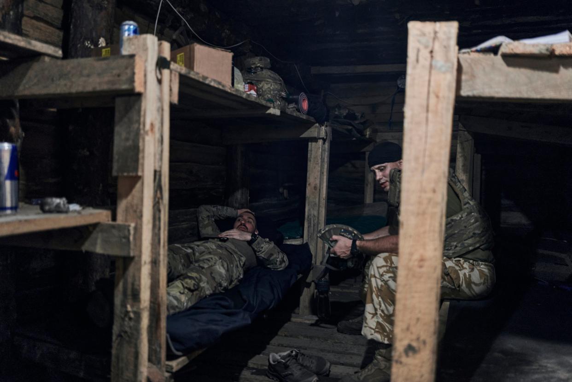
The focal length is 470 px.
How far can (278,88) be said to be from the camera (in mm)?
4703

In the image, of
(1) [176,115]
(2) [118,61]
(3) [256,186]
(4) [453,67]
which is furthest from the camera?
(3) [256,186]

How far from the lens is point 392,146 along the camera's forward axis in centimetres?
436

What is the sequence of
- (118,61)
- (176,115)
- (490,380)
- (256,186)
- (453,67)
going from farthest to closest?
(256,186)
(176,115)
(490,380)
(118,61)
(453,67)

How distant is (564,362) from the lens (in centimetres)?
340

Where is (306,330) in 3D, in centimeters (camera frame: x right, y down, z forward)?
(22, 149, 502)

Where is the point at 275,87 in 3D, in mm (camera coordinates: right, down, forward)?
(-104, -1031, 4688)

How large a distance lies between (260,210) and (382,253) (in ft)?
10.3

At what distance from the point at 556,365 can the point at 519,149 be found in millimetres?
5243

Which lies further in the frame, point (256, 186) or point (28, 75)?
point (256, 186)

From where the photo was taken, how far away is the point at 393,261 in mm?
3682

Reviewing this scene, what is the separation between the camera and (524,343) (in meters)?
3.80

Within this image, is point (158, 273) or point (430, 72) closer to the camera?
point (430, 72)

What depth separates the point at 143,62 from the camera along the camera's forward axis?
2326 millimetres

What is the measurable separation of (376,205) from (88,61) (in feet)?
19.3

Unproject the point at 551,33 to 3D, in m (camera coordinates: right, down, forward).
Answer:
(3.54, -2.10, 6.26)

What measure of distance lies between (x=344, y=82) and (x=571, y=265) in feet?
15.5

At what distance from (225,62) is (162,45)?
2.65ft

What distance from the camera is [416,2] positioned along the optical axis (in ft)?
17.9

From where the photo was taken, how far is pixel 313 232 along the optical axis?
5.61 meters

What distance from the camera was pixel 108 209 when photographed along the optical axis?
100 inches

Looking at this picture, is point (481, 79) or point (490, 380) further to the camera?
point (490, 380)

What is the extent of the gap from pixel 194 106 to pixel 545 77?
2881mm
